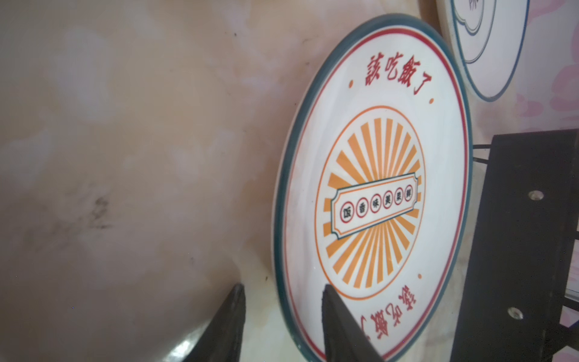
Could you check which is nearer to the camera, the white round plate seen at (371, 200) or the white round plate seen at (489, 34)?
white round plate seen at (371, 200)
